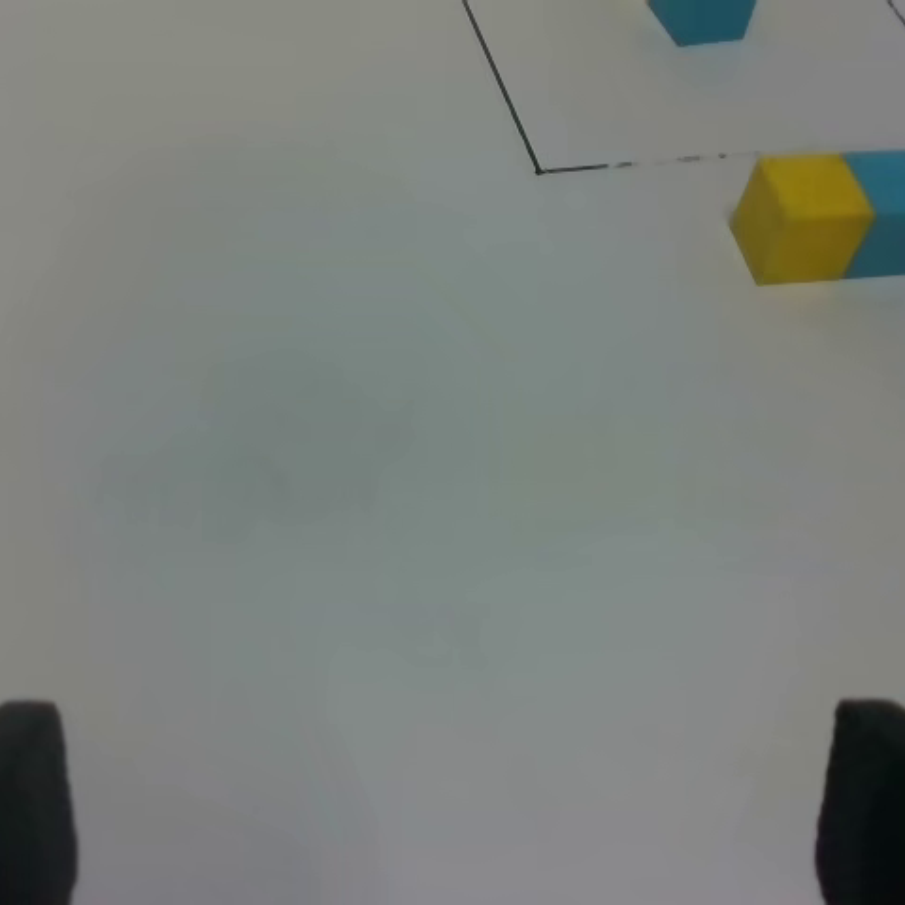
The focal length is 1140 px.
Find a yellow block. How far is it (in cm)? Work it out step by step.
Location: (804, 215)
Edge pixels: (732, 222), (873, 216)
Size in the image = √((873 − 732)² + (222 − 216)²) = 141 px
Physical size ≈ 6.0 cm
Depth = focal length × physical size ÷ size in the image = 1140 × 6.0 ÷ 141 = 48.5 cm
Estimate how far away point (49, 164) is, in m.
0.515
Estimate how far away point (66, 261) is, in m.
0.481
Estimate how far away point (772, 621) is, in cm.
40.2
